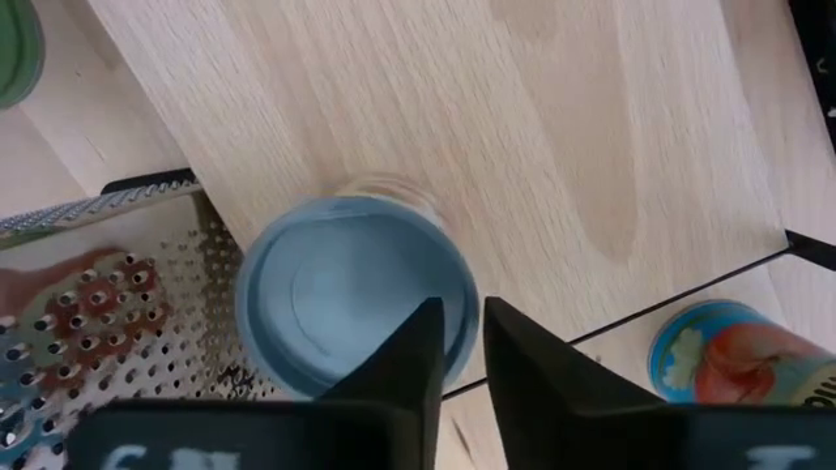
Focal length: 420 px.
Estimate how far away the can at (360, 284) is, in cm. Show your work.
Actual size ≈ 6.0 cm
Opposite edges: (237, 294), (472, 275)
Apparent size = √((472 - 237)² + (294 - 275)²) = 236 px
Depth = focal length × actual size / apparent size = 420 × 6.0 / 236 = 10.7 cm
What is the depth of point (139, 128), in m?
0.198
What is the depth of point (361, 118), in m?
0.151
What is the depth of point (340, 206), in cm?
10.3
